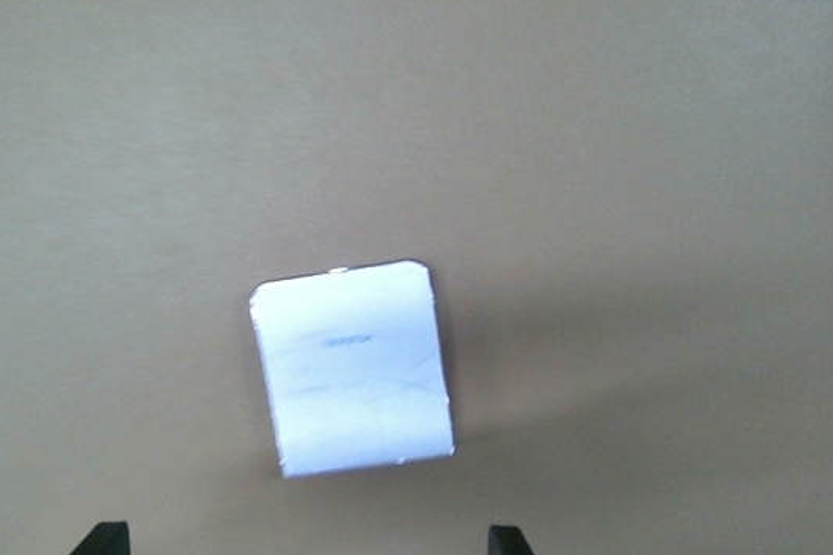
The picture puts the phone at (354, 365) at a depth of 27.1 centimetres.
Relative to the jaws, the side-to-side position of the phone at (354, 365) is 1.2 centimetres right.
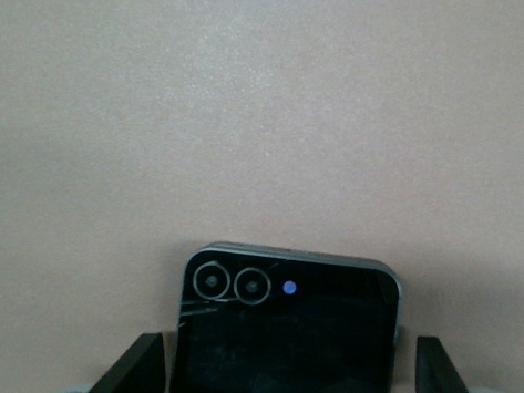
The picture puts the small squarish black phone at (299, 306) at a depth of 13.8 centimetres.
Relative to the jaws, the side-to-side position of the small squarish black phone at (299, 306) is 0.3 centimetres right.
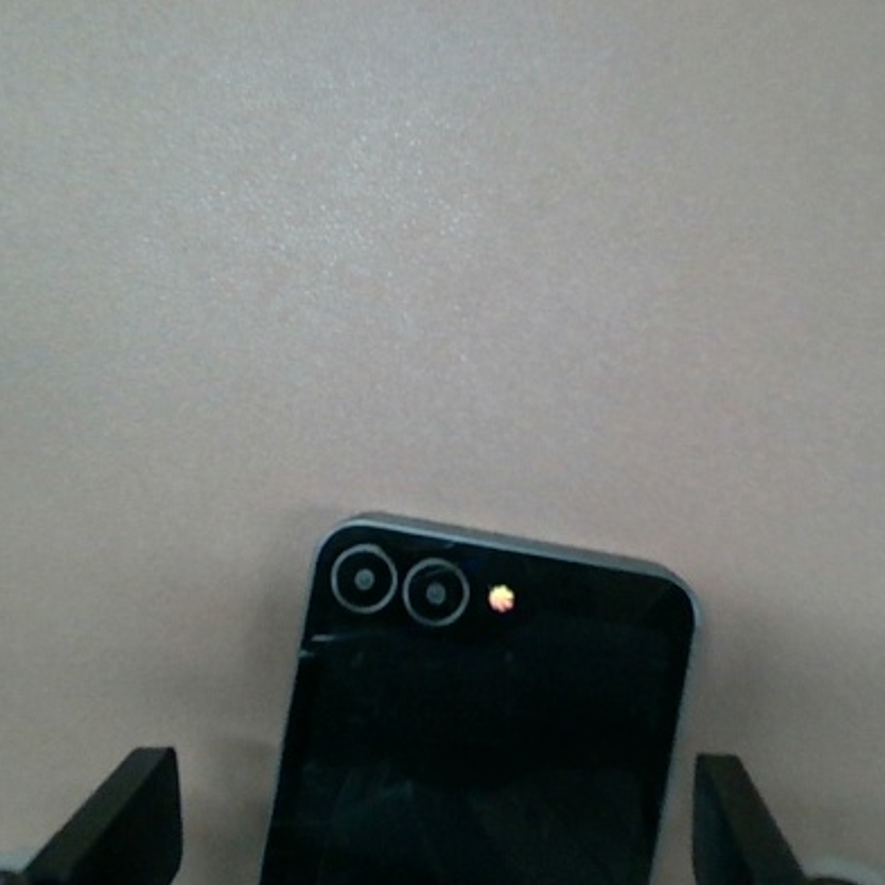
The picture puts the small squarish black phone at (486, 780) at a depth of 15.8 centimetres.
Relative to the jaws, the side-to-side position of the small squarish black phone at (486, 780) is 0.8 centimetres right.
